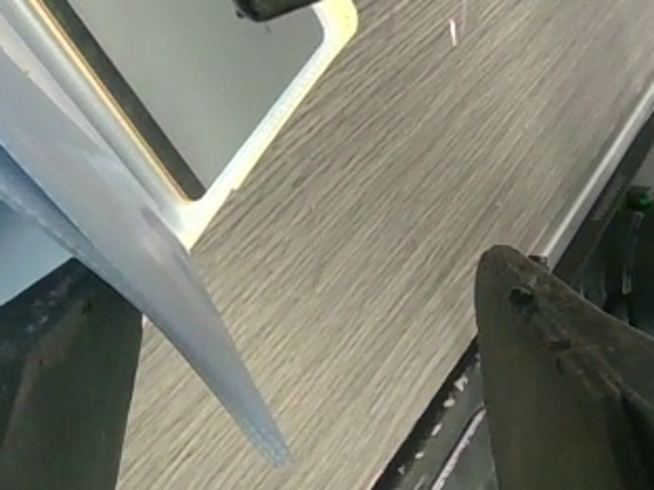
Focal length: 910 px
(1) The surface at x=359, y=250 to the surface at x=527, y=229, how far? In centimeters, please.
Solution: 10.6 centimeters or so.
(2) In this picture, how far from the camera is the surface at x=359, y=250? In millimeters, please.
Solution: Roughly 246 millimeters.
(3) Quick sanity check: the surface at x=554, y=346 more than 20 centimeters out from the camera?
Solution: no
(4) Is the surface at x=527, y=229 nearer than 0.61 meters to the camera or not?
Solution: yes
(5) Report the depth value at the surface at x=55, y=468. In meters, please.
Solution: It's roughly 0.102 meters from the lens.
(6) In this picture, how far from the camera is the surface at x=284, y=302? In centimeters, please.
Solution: 22.2 centimeters.
